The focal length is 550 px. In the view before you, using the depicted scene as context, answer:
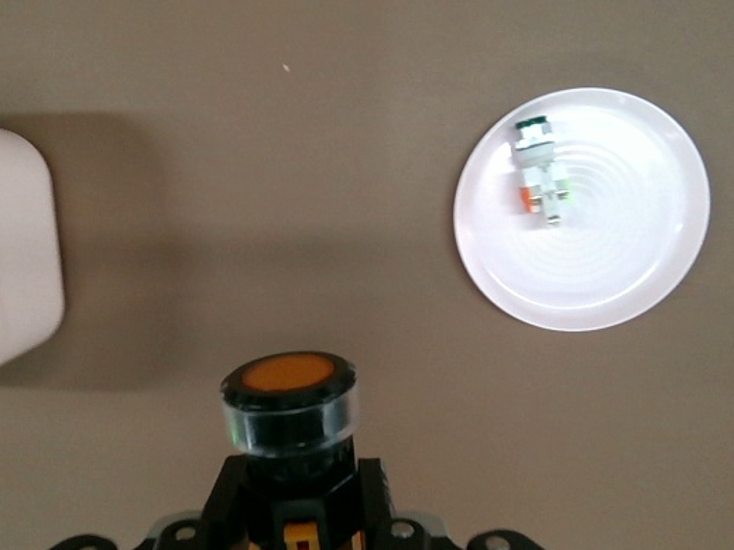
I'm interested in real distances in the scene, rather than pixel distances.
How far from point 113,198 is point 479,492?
41.7cm

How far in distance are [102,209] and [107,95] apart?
99 mm

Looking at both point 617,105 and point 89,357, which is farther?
point 89,357

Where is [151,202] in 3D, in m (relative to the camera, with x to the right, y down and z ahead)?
(-0.190, -0.064, 0.472)

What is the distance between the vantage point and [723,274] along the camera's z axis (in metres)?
0.436

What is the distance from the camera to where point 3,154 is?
0.400 meters

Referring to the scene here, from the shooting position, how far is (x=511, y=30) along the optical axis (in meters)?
0.424

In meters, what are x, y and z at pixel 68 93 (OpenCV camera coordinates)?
(-0.261, -0.158, 0.464)

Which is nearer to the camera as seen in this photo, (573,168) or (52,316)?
(573,168)

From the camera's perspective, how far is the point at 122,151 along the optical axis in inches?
18.40

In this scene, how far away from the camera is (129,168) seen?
469 millimetres

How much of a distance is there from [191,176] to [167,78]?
0.275 ft

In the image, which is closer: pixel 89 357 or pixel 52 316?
pixel 52 316

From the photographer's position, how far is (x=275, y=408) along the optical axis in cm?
12.2

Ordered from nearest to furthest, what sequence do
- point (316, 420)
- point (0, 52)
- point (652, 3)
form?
point (316, 420), point (652, 3), point (0, 52)

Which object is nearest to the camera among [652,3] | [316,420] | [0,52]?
[316,420]

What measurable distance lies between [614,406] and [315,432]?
1.337ft

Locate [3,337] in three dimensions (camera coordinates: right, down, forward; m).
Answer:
(-0.271, 0.047, 0.390)

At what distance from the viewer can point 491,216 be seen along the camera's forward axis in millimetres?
444

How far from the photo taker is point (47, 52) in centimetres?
46.1

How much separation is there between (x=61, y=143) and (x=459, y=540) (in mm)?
505

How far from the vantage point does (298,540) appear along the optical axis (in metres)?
0.125

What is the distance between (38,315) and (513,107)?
42.0 cm
